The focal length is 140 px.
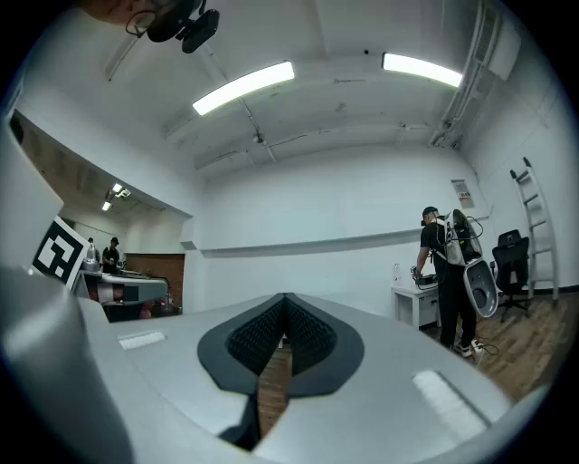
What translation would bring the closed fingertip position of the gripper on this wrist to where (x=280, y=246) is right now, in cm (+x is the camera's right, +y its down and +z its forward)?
(-11.6, 22.6, 191.7)

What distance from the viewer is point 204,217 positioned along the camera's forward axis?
8.149 ft

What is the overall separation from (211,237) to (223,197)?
81.8 centimetres

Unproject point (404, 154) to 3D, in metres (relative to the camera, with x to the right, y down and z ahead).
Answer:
(1.974, -1.258, 1.741)

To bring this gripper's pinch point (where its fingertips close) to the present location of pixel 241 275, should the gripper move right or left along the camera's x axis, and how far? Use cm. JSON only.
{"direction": "left", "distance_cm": 76.4}

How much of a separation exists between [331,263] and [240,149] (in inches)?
94.48

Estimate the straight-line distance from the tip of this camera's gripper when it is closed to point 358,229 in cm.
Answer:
180.2

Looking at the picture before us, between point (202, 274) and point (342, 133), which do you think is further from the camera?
point (202, 274)

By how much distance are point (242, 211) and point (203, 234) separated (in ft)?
3.14

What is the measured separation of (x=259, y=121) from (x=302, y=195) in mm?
1357

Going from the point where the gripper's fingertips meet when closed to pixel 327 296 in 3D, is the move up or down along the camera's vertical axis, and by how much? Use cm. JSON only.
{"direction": "down", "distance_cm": 79.1}

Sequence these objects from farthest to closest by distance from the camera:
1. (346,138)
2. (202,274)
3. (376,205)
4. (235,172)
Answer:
(235,172)
(202,274)
(346,138)
(376,205)

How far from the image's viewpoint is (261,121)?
1.78 m

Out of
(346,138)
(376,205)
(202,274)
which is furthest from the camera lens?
(202,274)

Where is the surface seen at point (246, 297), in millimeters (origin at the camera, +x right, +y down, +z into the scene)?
(-660, 1076, 1933)

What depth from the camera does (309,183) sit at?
6.712 ft

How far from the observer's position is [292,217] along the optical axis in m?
1.96

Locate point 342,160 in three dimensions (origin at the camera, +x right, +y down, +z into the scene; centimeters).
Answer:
(87.0, -110.0, 201.2)

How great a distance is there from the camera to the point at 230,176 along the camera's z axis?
260.7 centimetres

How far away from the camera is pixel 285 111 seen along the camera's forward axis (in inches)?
65.16

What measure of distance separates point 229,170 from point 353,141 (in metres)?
2.42

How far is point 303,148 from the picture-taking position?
7.054ft

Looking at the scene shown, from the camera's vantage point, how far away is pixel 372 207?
5.540ft

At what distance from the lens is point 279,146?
2114mm

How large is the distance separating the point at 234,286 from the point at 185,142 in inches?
109.10

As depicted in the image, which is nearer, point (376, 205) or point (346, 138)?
point (376, 205)
